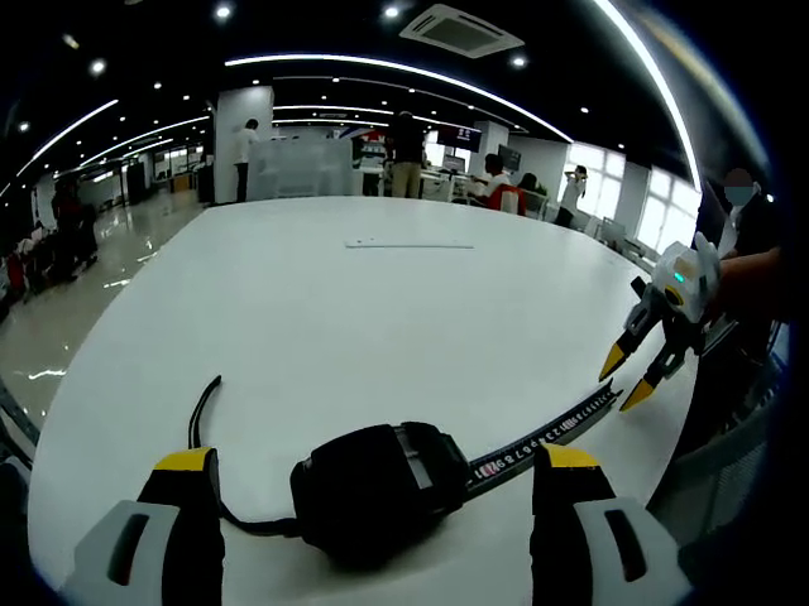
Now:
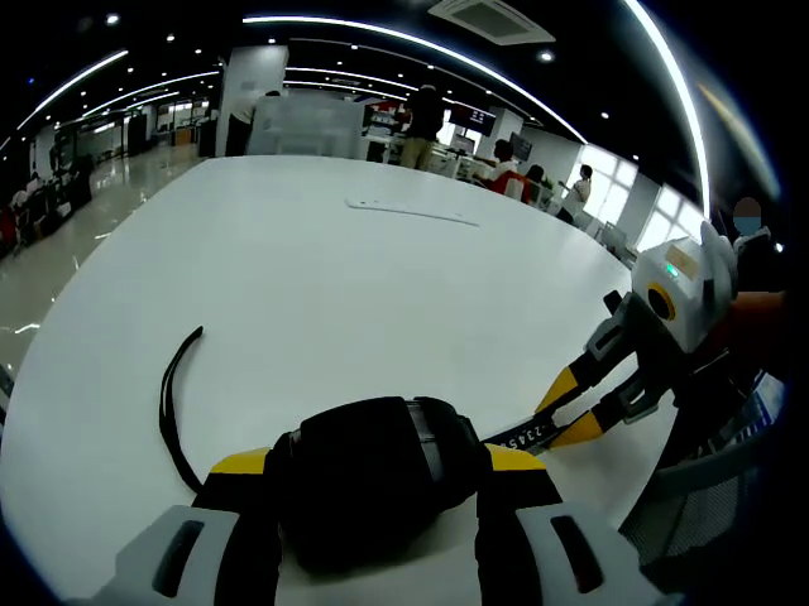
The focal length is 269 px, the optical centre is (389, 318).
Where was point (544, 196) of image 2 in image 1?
[540, 204]
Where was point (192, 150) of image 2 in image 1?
[192, 196]
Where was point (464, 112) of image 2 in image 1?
[451, 132]
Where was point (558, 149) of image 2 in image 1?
[546, 153]
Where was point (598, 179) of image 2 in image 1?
[590, 176]
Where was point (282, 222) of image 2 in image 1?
[285, 270]
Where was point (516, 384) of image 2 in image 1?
[520, 400]
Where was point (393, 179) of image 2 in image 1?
[388, 213]
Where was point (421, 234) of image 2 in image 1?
[419, 265]
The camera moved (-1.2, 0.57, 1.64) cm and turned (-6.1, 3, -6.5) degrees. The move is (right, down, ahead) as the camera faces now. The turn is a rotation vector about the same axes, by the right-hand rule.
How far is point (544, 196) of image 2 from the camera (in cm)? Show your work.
Same point in image 1: (540, 204)
Lens distortion: too large to triangulate
Depth ≈ 349.1 cm
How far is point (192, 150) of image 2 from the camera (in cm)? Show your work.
Same point in image 1: (192, 196)
Lens distortion: too large to triangulate
Depth ≈ 319.1 cm
